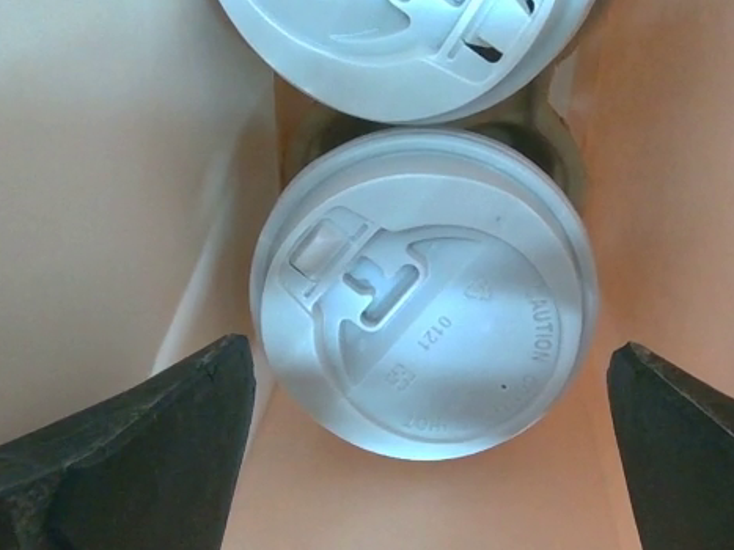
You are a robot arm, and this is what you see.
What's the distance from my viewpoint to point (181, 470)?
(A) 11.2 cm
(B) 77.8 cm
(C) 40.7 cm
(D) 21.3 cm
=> A
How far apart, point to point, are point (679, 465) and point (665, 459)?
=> 0.5 cm.
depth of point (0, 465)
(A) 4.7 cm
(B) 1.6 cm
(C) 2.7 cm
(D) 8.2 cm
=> D
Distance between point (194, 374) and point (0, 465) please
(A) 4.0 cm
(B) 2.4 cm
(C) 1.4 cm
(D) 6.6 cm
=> A
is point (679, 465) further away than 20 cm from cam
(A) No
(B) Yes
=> A
